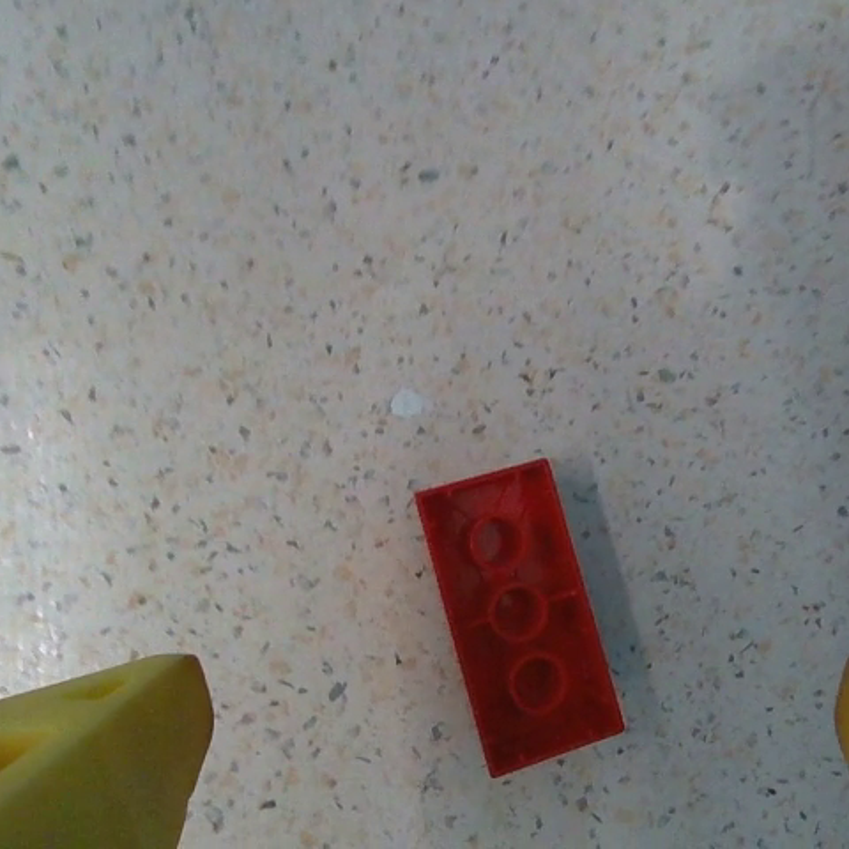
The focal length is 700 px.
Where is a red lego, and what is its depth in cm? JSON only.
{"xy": [512, 584], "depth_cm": 15.5}
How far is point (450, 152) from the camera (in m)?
0.192
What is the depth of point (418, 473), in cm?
17.8
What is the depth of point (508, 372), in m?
0.185
